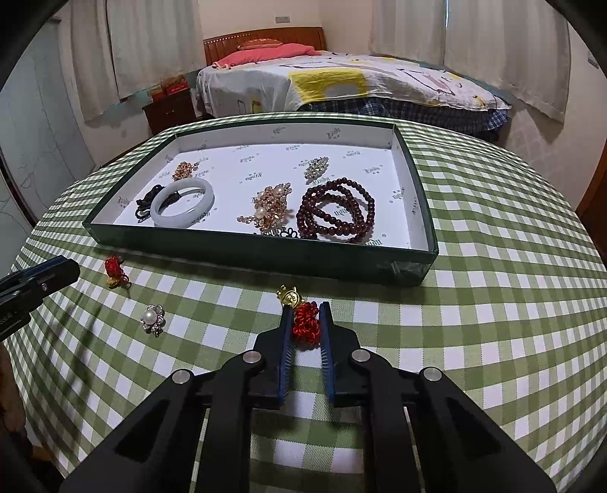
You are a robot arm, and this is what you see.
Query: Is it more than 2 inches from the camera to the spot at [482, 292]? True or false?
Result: true
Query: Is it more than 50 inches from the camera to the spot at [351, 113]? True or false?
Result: false
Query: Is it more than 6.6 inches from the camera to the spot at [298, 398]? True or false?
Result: false
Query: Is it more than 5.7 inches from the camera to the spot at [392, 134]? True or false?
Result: true
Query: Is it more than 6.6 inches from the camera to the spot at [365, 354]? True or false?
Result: false
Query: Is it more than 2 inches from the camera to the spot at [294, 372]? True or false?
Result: true
